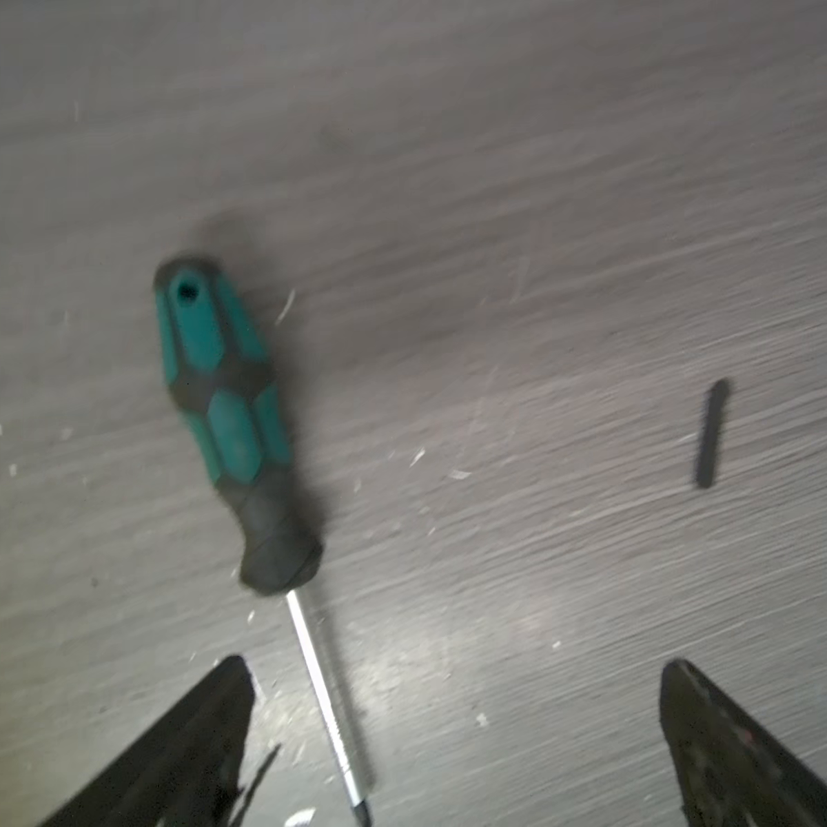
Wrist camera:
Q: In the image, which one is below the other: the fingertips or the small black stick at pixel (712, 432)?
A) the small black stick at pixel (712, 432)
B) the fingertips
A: B
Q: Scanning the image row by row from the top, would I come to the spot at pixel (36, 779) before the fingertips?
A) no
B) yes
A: A
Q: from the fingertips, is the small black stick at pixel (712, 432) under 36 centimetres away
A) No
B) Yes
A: B
